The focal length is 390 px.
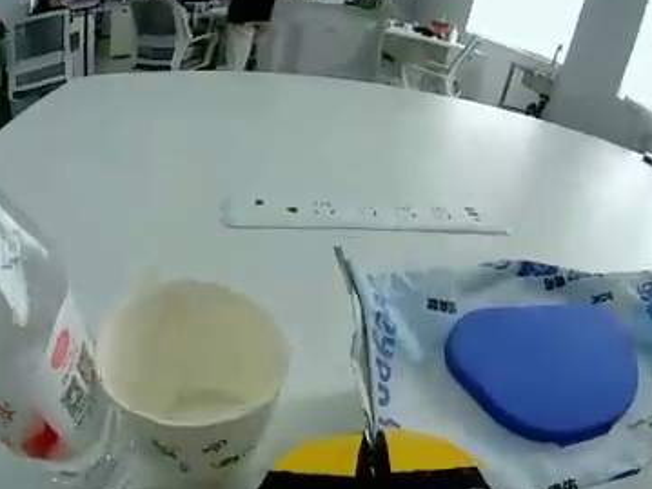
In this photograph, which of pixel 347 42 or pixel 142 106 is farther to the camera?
pixel 347 42

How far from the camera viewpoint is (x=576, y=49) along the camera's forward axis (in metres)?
2.147

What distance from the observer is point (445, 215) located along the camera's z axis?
0.398 metres

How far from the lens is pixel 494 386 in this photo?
131mm

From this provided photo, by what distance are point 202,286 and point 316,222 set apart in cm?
20.2

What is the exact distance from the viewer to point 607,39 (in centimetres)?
186.2

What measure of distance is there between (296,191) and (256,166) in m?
0.068

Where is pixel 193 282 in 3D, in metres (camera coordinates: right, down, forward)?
(-0.057, 0.016, 0.157)

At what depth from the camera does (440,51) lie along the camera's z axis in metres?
2.936

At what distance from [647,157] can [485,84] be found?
2.528 m

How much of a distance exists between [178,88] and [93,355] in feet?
2.209

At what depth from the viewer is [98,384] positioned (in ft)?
0.385

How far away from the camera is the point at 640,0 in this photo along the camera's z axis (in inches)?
59.60

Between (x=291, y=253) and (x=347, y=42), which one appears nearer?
(x=291, y=253)

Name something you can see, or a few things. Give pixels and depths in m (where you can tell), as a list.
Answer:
- clear plastic packet [534,375]
- white power strip [365,215]: 0.372 m
- paper cup [191,377]: 0.176 m
- white table [144,184]: 0.370 m

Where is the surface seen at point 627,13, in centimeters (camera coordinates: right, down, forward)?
(198.0, -164.8, 164.8)

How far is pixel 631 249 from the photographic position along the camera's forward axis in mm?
415

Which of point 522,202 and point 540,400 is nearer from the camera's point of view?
point 540,400
